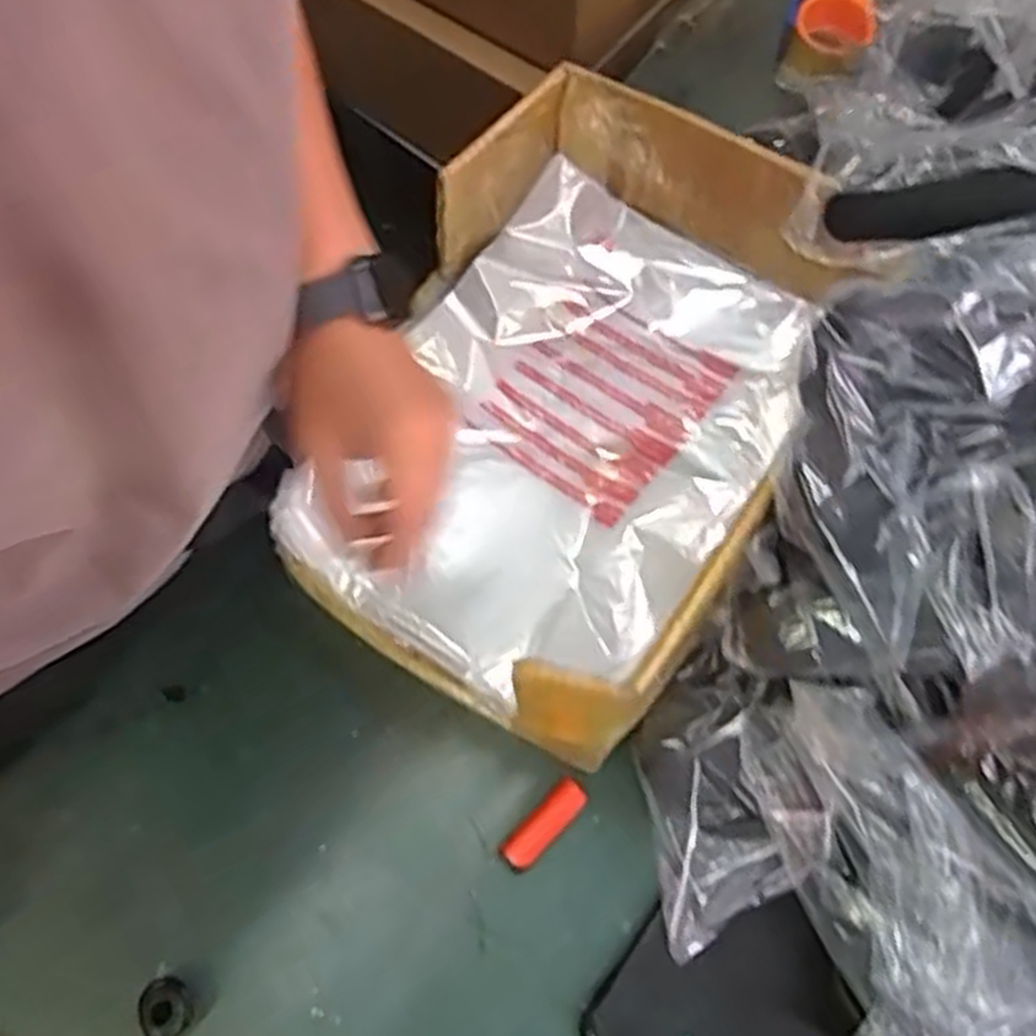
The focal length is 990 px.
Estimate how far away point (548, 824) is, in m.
0.714
